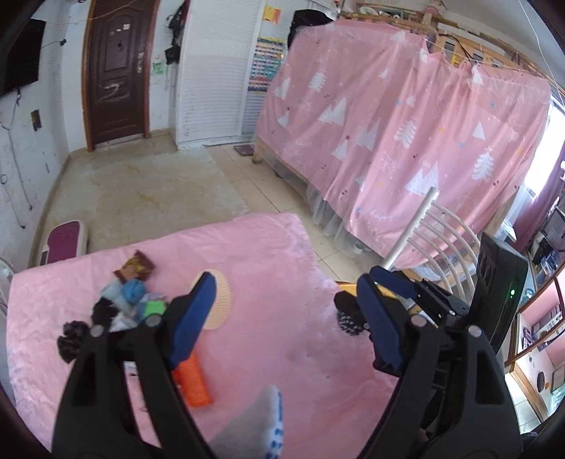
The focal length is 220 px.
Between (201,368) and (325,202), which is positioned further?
(325,202)

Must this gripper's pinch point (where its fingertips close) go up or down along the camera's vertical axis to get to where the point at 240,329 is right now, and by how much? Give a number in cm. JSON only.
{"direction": "down", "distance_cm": 9.6}

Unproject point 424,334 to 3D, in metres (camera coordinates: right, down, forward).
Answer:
(0.052, 0.042, 0.062)

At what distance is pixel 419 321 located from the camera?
6.9 centimetres

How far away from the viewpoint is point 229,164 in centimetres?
205.4

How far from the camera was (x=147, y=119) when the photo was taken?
82.37 inches

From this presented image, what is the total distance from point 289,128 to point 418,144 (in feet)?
3.306

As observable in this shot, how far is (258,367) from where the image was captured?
0.680ft

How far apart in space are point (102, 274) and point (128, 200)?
5.054ft

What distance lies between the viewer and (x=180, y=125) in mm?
1958

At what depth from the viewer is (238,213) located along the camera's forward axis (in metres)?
1.562

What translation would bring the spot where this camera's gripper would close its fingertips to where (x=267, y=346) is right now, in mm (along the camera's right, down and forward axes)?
(-22, 113, 99)

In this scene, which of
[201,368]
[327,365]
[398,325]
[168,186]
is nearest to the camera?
[398,325]

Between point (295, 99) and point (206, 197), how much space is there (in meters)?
1.055

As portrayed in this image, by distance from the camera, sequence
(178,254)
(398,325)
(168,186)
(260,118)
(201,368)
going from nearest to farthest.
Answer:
(398,325)
(201,368)
(178,254)
(168,186)
(260,118)

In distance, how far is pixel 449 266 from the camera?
474 mm

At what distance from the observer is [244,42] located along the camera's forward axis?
1658 mm

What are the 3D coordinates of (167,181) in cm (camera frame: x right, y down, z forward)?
(-102.4, -35.7, 166.2)

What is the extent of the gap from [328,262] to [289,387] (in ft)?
4.031

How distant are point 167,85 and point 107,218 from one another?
5.740ft

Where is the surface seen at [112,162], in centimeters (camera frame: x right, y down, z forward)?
(-182.9, -63.5, 170.0)

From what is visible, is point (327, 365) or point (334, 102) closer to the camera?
point (327, 365)

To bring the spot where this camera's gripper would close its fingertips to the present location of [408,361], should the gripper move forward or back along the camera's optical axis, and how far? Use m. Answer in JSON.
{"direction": "back", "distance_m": 0.075}

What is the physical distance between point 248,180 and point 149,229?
96.2 cm

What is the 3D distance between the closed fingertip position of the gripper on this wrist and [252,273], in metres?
0.184

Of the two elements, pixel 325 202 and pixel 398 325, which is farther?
pixel 325 202

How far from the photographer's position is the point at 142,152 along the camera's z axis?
1943 mm
